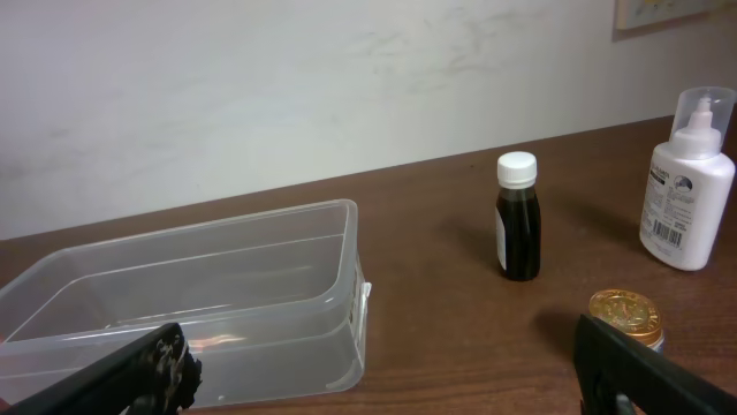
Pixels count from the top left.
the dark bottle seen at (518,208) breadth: 34mm
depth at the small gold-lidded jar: 229mm
